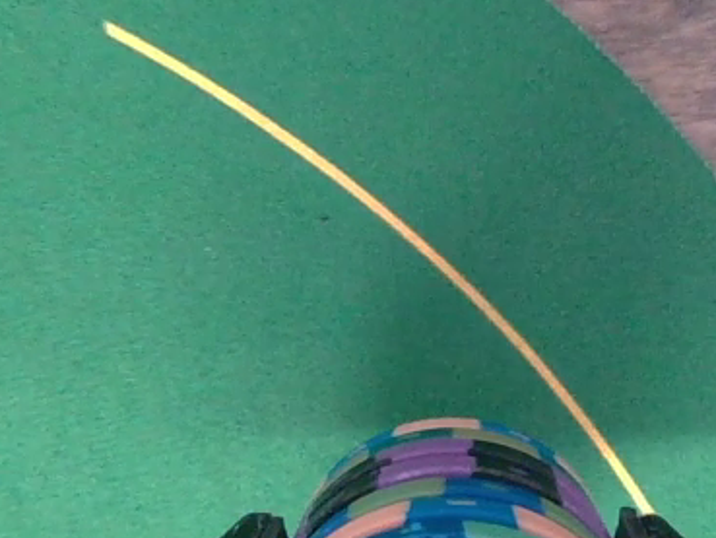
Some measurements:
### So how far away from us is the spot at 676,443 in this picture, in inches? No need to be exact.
4 in

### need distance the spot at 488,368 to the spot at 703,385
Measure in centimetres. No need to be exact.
3 cm

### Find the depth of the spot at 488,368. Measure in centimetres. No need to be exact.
11 cm

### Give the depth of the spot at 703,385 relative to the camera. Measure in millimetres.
110 mm

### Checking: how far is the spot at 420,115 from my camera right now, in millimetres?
109 mm

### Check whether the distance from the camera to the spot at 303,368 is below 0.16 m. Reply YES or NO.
YES

